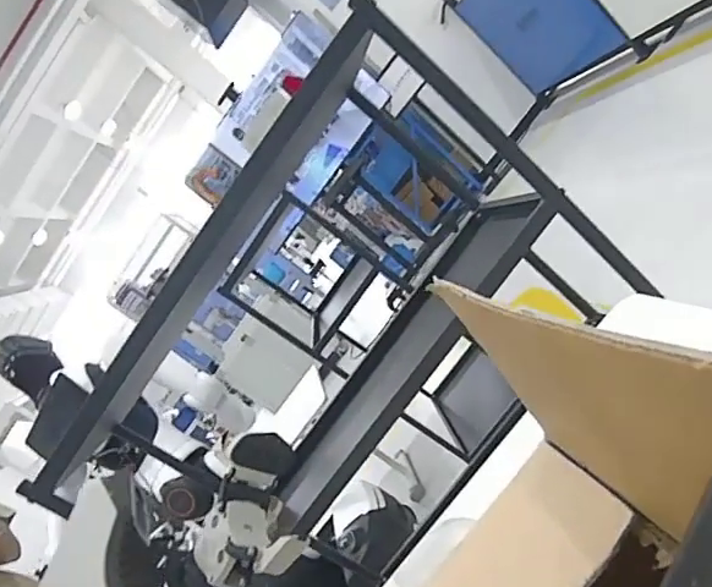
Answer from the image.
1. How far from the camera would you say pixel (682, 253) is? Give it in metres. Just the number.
1.846
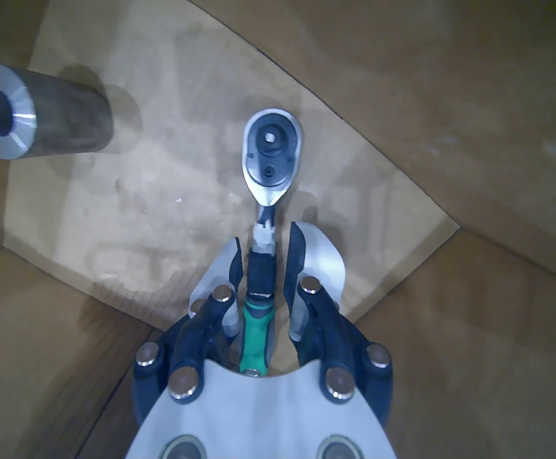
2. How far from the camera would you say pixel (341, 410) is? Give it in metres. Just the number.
0.067
